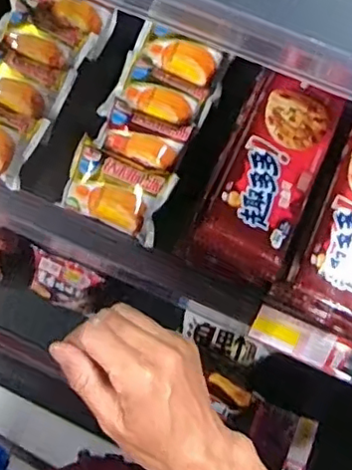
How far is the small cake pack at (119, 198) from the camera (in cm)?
59.3
